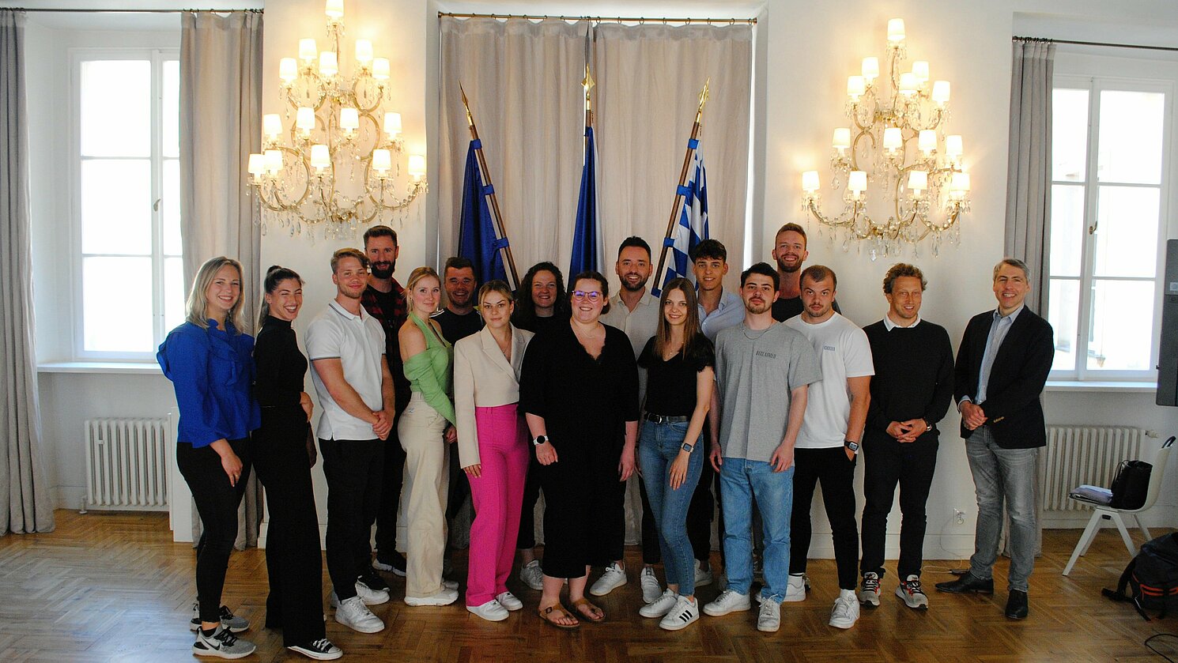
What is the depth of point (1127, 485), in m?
3.854
